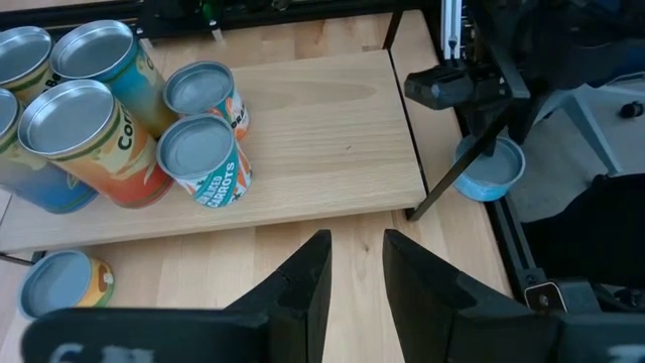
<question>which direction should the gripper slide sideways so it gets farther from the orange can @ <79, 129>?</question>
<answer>Right.</answer>
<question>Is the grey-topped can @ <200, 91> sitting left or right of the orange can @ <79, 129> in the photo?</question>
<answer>Right.</answer>
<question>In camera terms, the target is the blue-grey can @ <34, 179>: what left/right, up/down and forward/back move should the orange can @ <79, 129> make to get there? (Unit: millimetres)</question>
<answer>60 mm to the left / 36 mm down / 32 mm forward.</answer>
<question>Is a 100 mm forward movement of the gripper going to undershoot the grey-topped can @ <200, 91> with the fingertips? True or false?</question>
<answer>True.</answer>
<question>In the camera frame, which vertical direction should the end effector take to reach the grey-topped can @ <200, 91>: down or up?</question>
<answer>Up.</answer>
